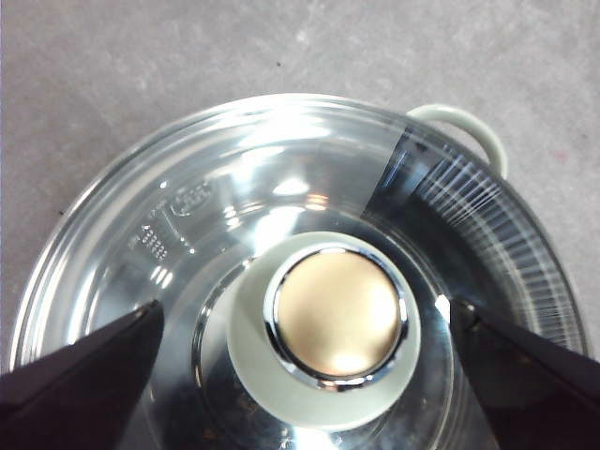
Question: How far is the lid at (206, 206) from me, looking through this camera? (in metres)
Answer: 0.230m

